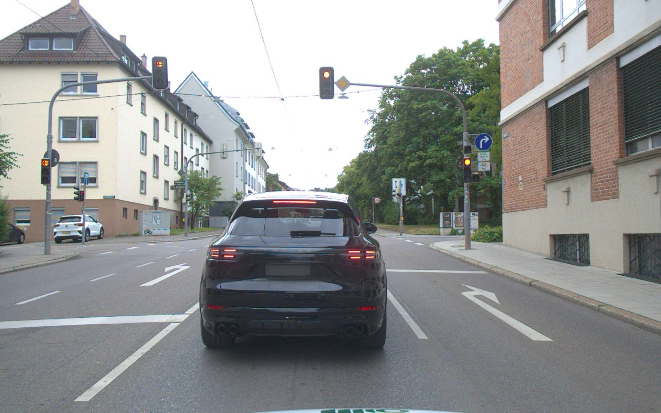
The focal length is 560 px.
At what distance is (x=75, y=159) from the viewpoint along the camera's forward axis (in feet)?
121

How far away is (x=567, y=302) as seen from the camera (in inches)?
368

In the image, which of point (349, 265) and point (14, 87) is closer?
point (349, 265)

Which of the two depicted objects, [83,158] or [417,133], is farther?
[417,133]

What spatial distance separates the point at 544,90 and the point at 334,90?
269 inches

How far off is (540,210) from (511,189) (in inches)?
108

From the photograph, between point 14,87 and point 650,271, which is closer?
point 650,271

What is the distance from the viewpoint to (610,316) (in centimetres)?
816

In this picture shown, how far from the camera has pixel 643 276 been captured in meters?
11.2

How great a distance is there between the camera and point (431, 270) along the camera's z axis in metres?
13.9

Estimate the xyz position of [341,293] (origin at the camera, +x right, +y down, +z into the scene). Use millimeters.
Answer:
(51, 818, 5300)

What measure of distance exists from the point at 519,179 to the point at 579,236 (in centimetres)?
417

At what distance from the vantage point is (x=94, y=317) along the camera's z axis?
791 cm

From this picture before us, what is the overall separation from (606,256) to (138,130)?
35873mm

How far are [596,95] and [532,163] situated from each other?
4288 mm

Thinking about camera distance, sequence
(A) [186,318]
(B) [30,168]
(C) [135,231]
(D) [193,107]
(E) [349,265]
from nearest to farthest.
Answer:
(E) [349,265]
(A) [186,318]
(B) [30,168]
(C) [135,231]
(D) [193,107]

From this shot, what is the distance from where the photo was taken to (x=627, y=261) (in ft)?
39.3

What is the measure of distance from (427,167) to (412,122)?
3.61 m

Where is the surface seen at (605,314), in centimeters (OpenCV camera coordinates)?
(400, 158, 825)

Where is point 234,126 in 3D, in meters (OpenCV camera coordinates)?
(-12.49, -8.99, 68.49)

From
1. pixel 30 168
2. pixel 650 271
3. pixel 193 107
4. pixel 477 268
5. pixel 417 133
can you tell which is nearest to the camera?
pixel 650 271

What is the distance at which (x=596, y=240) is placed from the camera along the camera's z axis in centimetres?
1330

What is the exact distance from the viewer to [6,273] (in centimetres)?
1440
